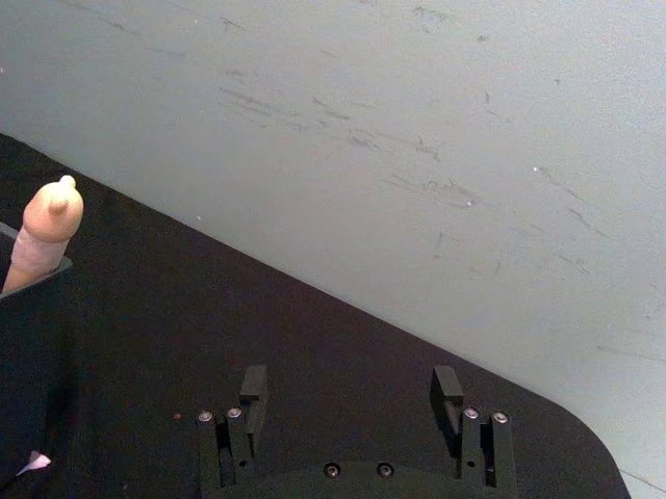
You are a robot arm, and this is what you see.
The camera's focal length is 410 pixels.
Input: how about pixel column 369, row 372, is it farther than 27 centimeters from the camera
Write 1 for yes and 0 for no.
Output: 1
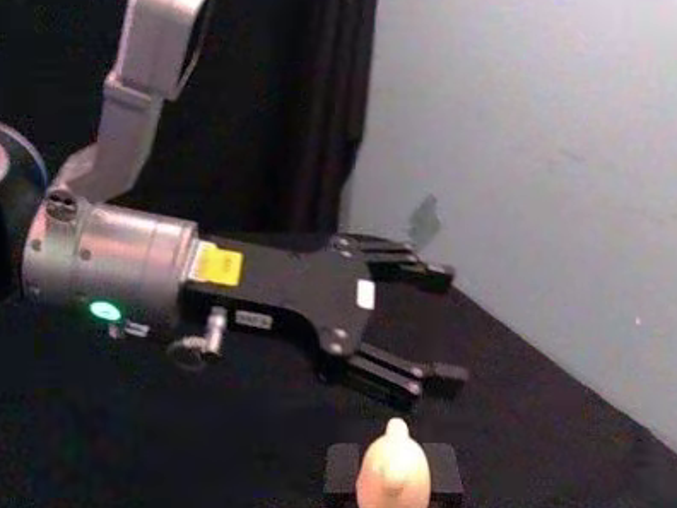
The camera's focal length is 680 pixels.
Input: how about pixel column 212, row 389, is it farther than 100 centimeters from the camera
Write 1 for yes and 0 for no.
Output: 0
